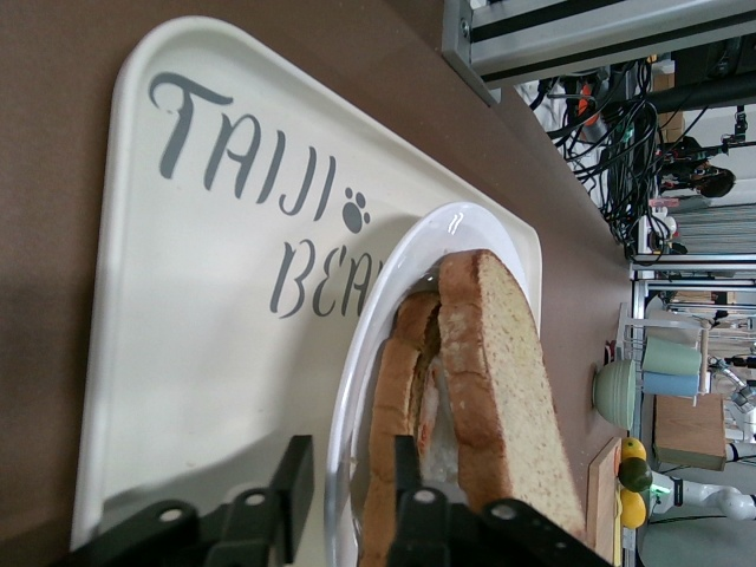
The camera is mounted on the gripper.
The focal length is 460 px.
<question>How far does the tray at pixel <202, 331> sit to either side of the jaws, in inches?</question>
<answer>2 in to the left</answer>
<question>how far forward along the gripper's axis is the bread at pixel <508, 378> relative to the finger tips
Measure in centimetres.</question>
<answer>3 cm</answer>
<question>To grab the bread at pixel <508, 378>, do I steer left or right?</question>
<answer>right</answer>
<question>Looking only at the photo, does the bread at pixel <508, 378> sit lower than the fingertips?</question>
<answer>no</answer>
